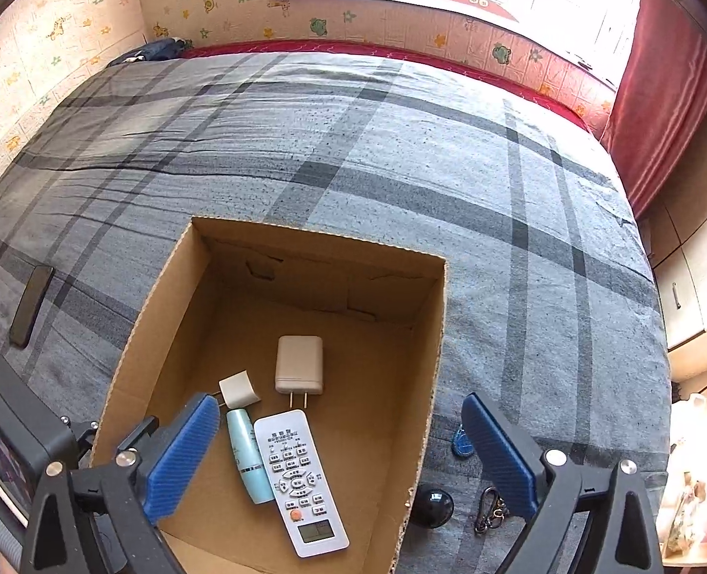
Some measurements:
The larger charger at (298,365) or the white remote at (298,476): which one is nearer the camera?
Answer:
the white remote
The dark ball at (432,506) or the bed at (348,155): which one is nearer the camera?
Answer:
the dark ball
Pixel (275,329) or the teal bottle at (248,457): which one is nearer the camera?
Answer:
the teal bottle at (248,457)
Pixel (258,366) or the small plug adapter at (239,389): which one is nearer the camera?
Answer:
the small plug adapter at (239,389)
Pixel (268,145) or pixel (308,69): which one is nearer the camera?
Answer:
pixel (268,145)
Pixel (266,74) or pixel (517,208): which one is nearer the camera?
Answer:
pixel (517,208)
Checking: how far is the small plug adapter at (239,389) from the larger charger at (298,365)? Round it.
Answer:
~2 in
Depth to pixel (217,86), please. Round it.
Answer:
~23 in
